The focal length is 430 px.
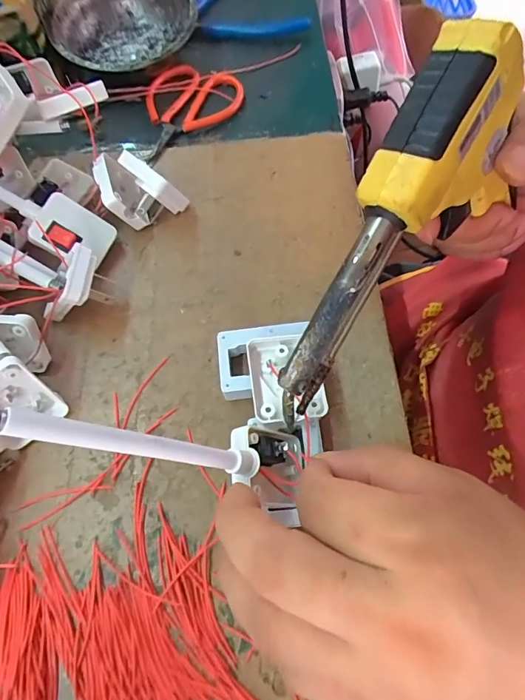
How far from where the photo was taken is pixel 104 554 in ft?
0.733

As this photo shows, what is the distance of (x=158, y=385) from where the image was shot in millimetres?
264

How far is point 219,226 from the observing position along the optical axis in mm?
317

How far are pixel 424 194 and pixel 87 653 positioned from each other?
0.839 feet

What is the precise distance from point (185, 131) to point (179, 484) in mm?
286

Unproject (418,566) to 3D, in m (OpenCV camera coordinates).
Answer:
(0.046, 0.063, 0.125)

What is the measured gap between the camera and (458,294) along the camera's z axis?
14.40 inches

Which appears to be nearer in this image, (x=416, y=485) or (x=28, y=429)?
(x=28, y=429)

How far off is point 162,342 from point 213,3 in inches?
15.17

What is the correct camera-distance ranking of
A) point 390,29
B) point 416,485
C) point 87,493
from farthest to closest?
point 390,29 > point 87,493 > point 416,485

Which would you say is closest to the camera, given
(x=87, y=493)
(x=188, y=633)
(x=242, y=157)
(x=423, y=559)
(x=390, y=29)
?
(x=423, y=559)

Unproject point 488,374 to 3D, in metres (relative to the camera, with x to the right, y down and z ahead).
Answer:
(0.151, 0.016, 0.285)

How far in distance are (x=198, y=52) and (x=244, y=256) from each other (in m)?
0.244

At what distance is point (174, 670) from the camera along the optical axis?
19.7 cm

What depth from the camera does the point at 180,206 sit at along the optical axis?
12.39 inches

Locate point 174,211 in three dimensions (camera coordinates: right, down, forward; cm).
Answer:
(-6.5, -10.3, 31.6)

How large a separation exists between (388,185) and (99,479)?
209 mm

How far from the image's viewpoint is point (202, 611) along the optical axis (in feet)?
0.684

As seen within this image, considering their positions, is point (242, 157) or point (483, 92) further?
point (242, 157)

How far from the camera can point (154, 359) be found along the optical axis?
271 millimetres

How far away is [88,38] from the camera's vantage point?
40.5cm

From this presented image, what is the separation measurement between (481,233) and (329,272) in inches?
3.79
